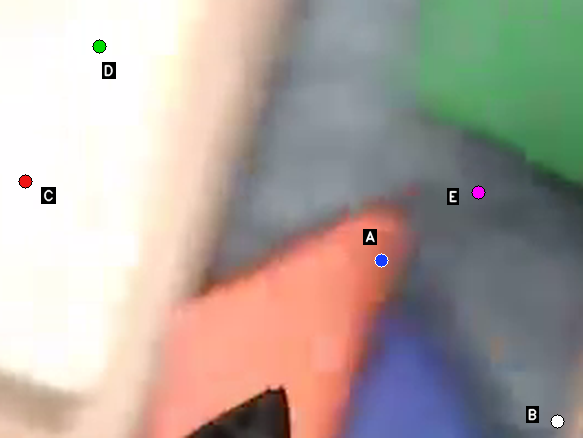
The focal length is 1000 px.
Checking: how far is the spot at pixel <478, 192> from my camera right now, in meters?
Looks like 0.149 m.
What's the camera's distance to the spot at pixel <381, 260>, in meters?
0.142 m, roughly.
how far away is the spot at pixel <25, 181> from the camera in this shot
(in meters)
Its depth is about 0.149 m.
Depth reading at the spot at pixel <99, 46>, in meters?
0.143 m or so.
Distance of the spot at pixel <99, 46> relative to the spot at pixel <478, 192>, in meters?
They're about 0.059 m apart.
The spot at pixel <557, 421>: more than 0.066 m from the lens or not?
yep
